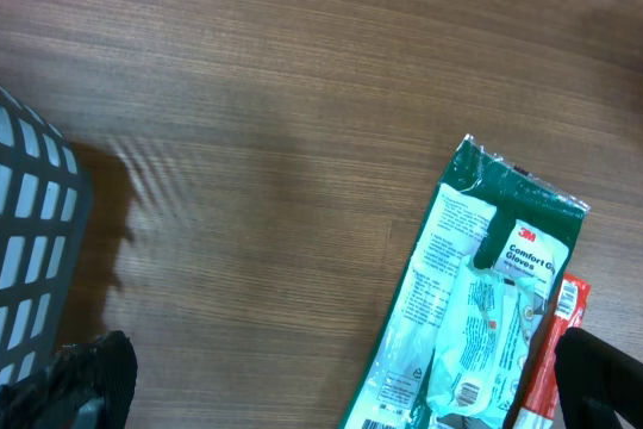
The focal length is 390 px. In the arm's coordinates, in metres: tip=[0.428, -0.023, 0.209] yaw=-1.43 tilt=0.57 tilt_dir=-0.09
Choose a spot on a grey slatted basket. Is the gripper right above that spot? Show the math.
Grey slatted basket: at (32, 184)
Where the gripper would land: (313, 284)
Gap right in the image ≈ -0.154 m
Gap up in the image ≈ 0.060 m
Image right, in the arm's axes = (cos(yaw), sin(yaw)) = (cos(-1.43), sin(-1.43)) = (0.140, -0.990)
Image up, in the arm's axes = (-sin(yaw), cos(yaw)) = (0.990, 0.140)
Move = gap right × image right + gap up × image up = -0.154 × (0.140, -0.990) + 0.060 × (0.990, 0.140) = (0.038, 0.161) m
Target = tip + move = (0.428, -0.023) + (0.038, 0.161) = (0.466, 0.138) m
Distance to move = √(0.038² + 0.161²) = 0.165 m
Lined up (within 0.02 m)? 0.165 ≥ 0.02, so no
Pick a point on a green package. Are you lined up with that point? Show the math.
Green package: at (494, 207)
Where the gripper would land: (313, 284)
Gap right in the image ≈ 0.151 m
Gap up in the image ≈ 0.065 m
Image right, in the arm's axes = (cos(yaw), sin(yaw)) = (cos(-1.43), sin(-1.43)) = (0.140, -0.990)
Image up, in the arm's axes = (-sin(yaw), cos(yaw)) = (0.990, 0.140)
Move = gap right × image right + gap up × image up = 0.151 × (0.140, -0.990) + 0.065 × (0.990, 0.140) = (0.085, -0.140) m
Target = tip + move = (0.428, -0.023) + (0.085, -0.140) = (0.513, -0.163) m
Distance to move = √(0.085² + (-0.140)²) = 0.164 m
Lined up (within 0.02 m)? 0.164 ≥ 0.02, so no
